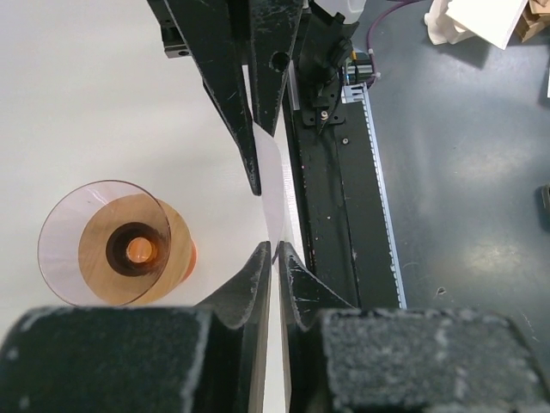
[INFO] the surface at (517, 91) depth (from camera): 58.3 centimeters
[INFO] the surface at (525, 19) distance from lens: 58.4 centimeters
[INFO] the surface at (65, 250) depth from viewpoint: 32.5 centimeters
[INFO] 3D dist the surface at (525, 19) to the surface at (33, 253): 89.3 centimeters
[INFO] camera depth of the surface at (400, 322): 3.4 centimeters
[INFO] camera depth of the surface at (33, 253): 48.9 centimeters
[INFO] nearest pick (the surface at (131, 187), the surface at (94, 97)): The surface at (131, 187)
